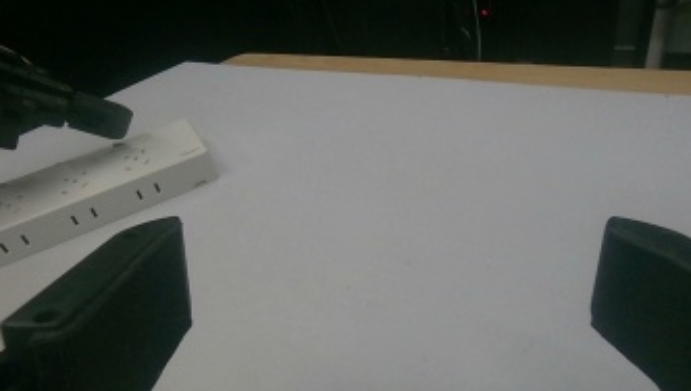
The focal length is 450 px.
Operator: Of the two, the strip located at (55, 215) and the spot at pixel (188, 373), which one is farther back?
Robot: The strip located at (55, 215).
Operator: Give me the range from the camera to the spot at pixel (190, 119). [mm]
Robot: Approx. 448 mm.
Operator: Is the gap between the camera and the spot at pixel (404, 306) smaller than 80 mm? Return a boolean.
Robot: False
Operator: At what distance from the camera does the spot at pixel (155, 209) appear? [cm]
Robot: Approx. 31.1 cm.
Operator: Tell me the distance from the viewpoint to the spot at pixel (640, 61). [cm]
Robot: Approx. 152.7 cm.
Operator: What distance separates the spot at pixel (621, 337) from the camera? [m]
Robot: Approx. 0.087 m.
